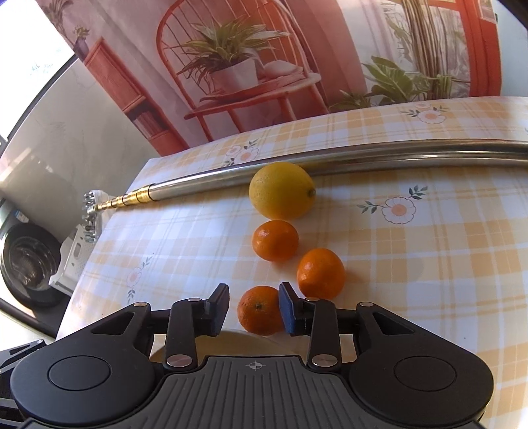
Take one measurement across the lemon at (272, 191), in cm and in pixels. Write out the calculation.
Actual size ≈ 6.0 cm
Endpoints: (248, 191), (315, 191)
Size in the image = 315 - 248 = 67 px
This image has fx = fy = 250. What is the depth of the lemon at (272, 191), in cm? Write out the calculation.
Depth = focal length · actual size / size in the image = 250 · 6.0 / 67 = 22.4 cm
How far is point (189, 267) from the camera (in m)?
0.265
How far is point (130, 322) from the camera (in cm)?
7.2
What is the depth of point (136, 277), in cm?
30.2
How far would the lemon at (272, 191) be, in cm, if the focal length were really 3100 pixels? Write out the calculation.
Depth = focal length · actual size / size in the image = 3100 · 6.0 / 67 = 277.6 cm
